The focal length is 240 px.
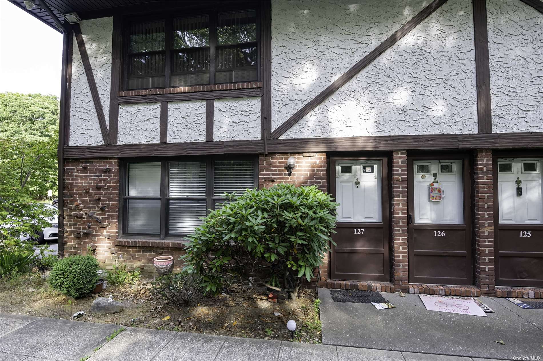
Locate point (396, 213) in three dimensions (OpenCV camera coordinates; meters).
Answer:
(1.99, 0.53, 3.82)

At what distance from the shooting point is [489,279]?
364cm

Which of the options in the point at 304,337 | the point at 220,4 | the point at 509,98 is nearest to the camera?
the point at 304,337

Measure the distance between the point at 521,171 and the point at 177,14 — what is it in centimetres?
660

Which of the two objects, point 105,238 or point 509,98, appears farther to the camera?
point 105,238

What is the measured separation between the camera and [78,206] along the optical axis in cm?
459

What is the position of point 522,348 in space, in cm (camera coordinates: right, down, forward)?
(261, 174, 248)

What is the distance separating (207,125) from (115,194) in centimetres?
218

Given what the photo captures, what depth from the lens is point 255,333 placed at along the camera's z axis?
2791 mm

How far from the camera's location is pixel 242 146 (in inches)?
164

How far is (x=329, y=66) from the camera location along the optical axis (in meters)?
4.01

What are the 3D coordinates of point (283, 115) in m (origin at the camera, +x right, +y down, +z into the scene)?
(0.20, -1.11, 4.09)

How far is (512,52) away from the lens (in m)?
3.70

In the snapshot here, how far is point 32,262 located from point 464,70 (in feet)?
28.2

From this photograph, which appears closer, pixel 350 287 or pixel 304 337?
pixel 304 337

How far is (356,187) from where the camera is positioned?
4.11 meters

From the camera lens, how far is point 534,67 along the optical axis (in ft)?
12.0

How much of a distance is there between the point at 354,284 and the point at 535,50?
4564 millimetres

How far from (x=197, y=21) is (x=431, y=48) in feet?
13.6

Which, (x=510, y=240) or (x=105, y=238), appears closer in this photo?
(x=510, y=240)

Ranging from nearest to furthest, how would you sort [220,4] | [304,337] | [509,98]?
[304,337] → [509,98] → [220,4]

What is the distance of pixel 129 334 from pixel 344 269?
3155 mm

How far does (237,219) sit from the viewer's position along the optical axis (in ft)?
9.47
